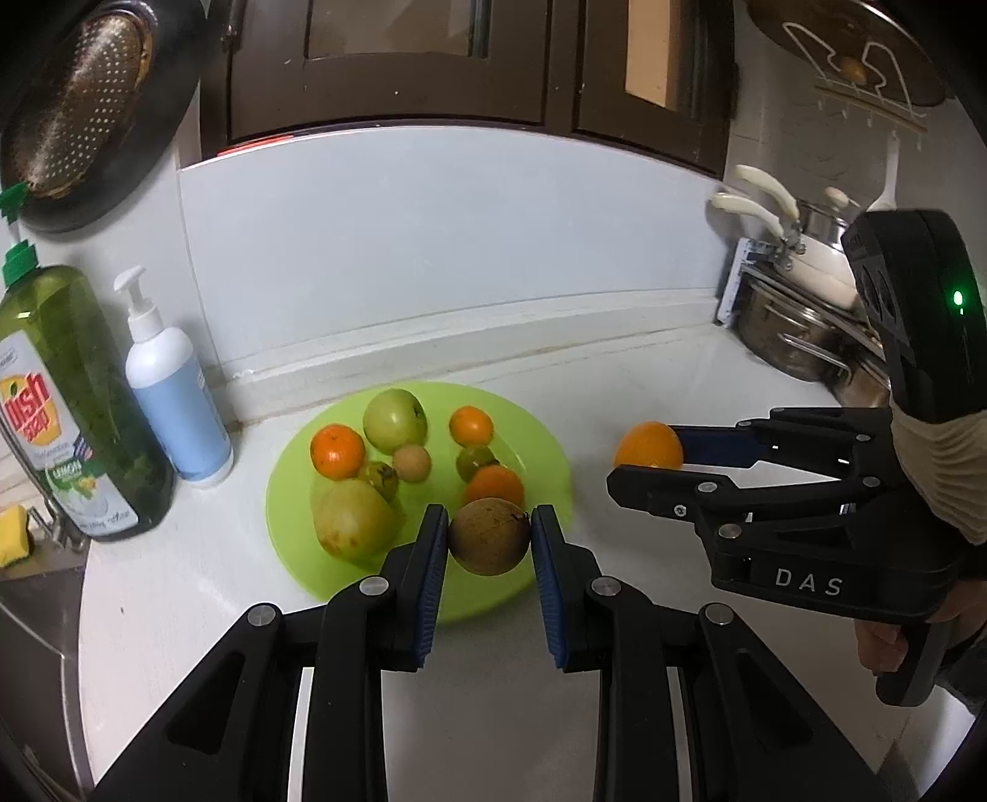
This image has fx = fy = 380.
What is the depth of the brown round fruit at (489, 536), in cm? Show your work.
Physical span ≈ 2.4 cm
Edges: (489, 498), (489, 575)
Apparent span = 575 − 498 = 77 px
Distance = focal length × physical span / apparent span = 380 × 2.4 / 77 = 11.8 cm
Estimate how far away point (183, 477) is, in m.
0.23
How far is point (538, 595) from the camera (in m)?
0.21
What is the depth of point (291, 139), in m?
0.21
